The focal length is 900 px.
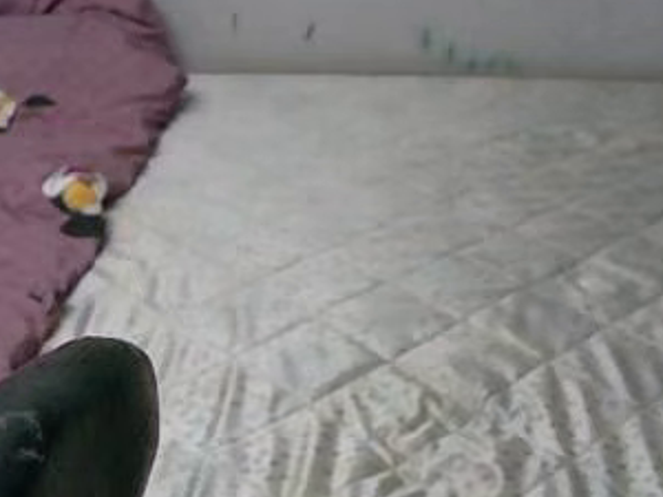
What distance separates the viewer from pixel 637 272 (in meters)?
0.902

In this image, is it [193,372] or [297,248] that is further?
[297,248]

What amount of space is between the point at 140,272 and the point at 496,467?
43.0 cm

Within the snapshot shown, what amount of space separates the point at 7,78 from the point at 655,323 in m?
0.897

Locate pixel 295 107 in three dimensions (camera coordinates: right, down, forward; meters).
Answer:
(-0.051, -0.198, 1.307)

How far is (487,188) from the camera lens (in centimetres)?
107.1

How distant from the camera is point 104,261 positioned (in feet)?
3.070

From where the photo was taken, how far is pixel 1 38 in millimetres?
1304

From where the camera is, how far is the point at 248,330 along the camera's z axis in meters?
0.821

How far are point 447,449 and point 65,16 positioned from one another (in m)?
0.948

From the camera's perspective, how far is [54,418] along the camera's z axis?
0.076 m

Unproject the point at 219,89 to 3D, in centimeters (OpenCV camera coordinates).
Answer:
(-16.4, -23.2, 137.0)

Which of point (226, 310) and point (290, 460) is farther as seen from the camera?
point (226, 310)

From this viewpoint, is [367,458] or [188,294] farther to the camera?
[188,294]

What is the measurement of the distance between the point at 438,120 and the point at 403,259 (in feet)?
1.282

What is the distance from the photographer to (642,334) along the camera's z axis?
80.3 centimetres

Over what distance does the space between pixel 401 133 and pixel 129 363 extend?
114.5 centimetres

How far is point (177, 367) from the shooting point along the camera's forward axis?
772 mm

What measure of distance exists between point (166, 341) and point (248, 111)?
0.561m

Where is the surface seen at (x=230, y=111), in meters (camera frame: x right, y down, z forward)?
(-0.140, -0.189, 1.298)

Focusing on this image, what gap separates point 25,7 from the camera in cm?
136.3
